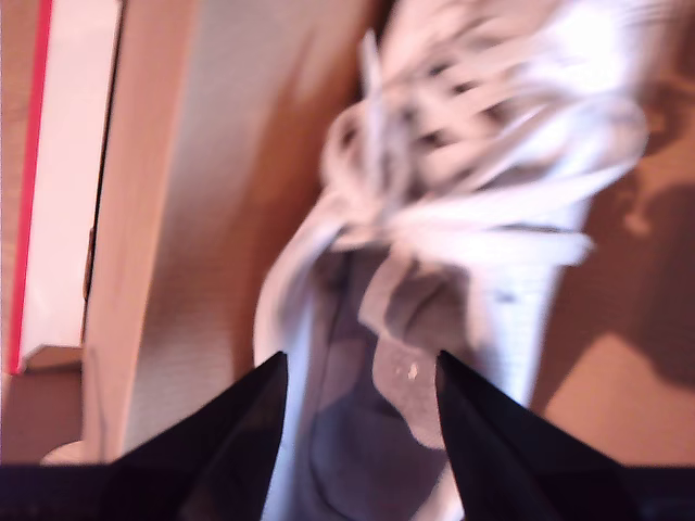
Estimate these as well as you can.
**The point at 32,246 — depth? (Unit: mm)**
366 mm.

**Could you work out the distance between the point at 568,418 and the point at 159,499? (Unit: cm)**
17.2 cm.

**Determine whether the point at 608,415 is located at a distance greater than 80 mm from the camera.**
Yes.

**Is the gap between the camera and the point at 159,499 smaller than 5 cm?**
No.

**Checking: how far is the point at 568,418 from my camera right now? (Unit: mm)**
194 mm.

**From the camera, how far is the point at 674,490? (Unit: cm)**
5.4 cm.

